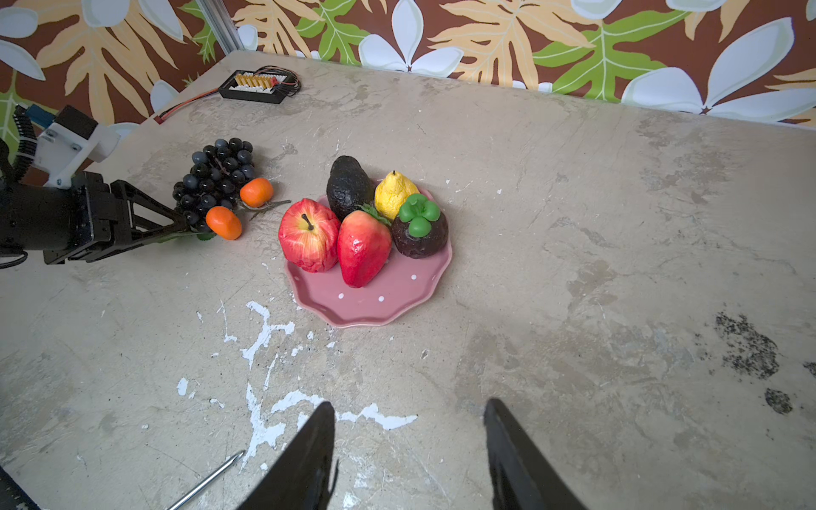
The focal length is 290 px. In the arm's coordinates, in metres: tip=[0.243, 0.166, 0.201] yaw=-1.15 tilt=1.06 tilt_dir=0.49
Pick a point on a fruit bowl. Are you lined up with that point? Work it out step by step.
Fruit bowl: pixel (371, 304)
Where the gripper would land, going straight down: (429, 443)
Gap right in the picture ~ -0.057 m
Gap up in the picture ~ 0.121 m
Picture right, in the arm's axes = (cos(yaw), sin(yaw)) = (cos(-1.15), sin(-1.15)) = (0.408, -0.913)
Picture up, in the arm's axes = (-sin(yaw), cos(yaw)) = (0.913, 0.408)
Move = gap right * picture right + gap up * picture up = -0.057 * (0.408, -0.913) + 0.121 * (0.913, 0.408) = (0.087, 0.101) m
Target = tip + move = (0.243, 0.166) + (0.087, 0.101) = (0.330, 0.267) m
Distance to move = sqrt(0.087**2 + 0.101**2) = 0.133 m
Lined up (within 0.02 m)? 0.133 >= 0.02, so no
